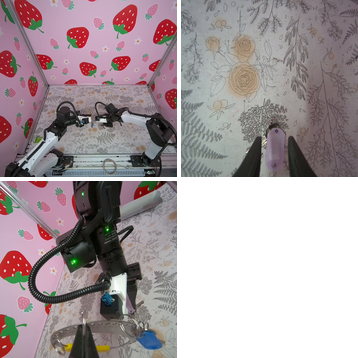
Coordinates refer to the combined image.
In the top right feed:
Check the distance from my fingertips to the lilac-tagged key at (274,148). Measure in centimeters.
3.0cm
